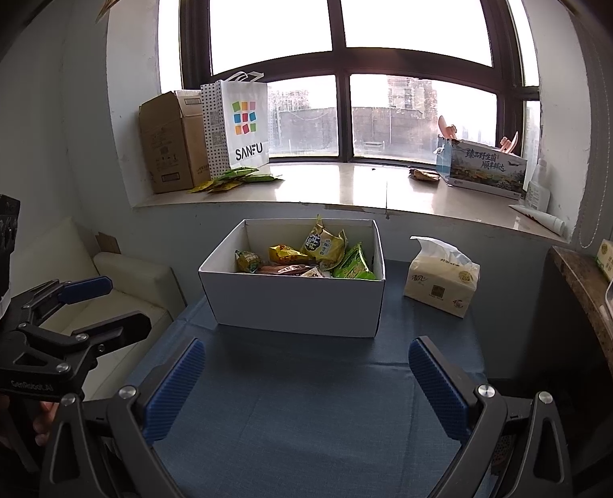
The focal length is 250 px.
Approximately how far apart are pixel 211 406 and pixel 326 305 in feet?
0.751

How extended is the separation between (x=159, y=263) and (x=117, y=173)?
0.418 meters

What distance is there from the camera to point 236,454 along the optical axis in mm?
218

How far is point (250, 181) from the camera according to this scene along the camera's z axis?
0.790 m

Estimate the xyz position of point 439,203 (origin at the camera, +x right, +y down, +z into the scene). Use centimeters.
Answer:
(33.5, -12.0, 55.3)

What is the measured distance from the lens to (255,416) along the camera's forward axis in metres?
0.269

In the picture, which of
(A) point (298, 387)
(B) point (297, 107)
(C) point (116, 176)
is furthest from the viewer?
(B) point (297, 107)

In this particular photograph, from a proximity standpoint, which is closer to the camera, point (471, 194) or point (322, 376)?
point (322, 376)

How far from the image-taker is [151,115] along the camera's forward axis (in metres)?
0.697

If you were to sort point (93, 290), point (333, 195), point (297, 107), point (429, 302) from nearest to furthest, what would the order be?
1. point (93, 290)
2. point (429, 302)
3. point (333, 195)
4. point (297, 107)

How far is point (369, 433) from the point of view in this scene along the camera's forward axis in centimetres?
23.8

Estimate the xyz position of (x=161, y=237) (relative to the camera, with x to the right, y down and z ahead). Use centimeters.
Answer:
(-53.8, -5.2, 80.1)

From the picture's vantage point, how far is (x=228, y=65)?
95.1 cm

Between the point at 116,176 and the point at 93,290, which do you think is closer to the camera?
the point at 93,290

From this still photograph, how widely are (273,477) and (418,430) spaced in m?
0.192

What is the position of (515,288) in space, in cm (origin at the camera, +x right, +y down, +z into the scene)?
(56.7, 9.0, 48.0)

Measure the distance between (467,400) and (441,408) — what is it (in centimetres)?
1.6

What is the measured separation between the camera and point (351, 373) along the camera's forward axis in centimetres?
32.2

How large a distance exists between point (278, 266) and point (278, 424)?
289 millimetres

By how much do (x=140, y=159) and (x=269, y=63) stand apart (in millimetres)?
703

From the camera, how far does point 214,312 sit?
40.7 cm

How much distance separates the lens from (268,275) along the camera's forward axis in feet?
1.134

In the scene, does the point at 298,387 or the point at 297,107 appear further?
the point at 297,107
